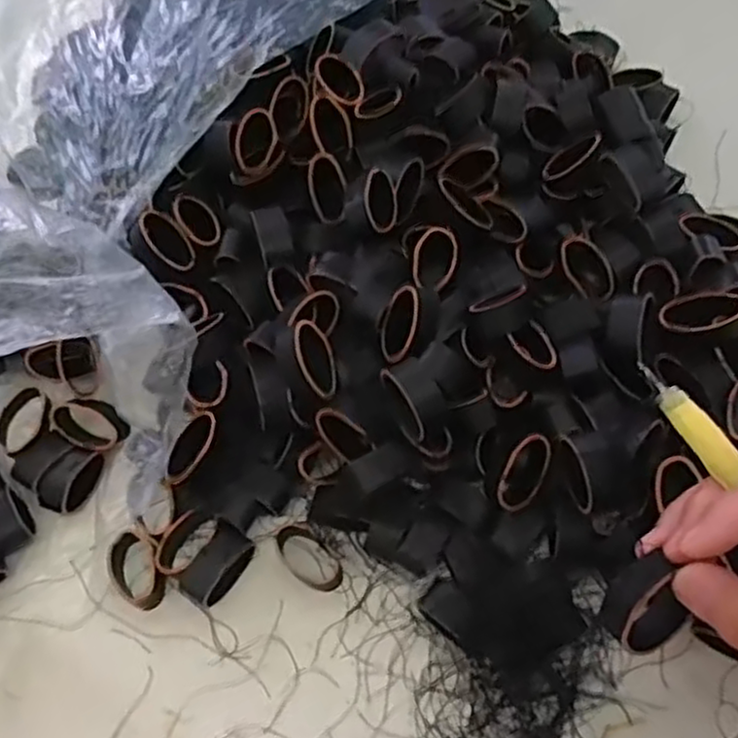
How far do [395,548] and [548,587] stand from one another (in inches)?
3.01

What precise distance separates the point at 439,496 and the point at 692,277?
0.586 ft

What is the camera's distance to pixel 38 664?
14.57 inches

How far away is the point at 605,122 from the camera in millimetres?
439

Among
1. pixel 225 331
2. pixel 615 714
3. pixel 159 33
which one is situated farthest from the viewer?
pixel 159 33

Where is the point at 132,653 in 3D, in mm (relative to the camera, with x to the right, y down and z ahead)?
(-119, 144, 370)

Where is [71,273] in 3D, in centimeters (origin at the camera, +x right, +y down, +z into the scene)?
(-15.1, -4.8, 38.1)

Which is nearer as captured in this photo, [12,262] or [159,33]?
[12,262]

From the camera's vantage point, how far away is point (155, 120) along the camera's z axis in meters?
0.447

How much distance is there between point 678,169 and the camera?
0.477m

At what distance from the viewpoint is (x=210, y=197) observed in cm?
45.8

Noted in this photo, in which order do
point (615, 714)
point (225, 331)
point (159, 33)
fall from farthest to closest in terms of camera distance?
1. point (159, 33)
2. point (225, 331)
3. point (615, 714)

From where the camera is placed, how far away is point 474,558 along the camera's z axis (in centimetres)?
35.9

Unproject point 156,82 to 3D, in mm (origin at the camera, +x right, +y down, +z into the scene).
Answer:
(-129, -174, 458)

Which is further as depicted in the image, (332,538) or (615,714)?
(332,538)

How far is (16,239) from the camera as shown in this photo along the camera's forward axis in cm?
38.4

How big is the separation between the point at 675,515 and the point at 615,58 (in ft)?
1.248

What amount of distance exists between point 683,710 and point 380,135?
337 mm

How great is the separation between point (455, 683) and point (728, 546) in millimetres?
160

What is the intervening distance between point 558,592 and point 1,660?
0.921ft

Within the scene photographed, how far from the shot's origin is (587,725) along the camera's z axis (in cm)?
33.3

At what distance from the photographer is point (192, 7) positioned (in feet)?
1.570
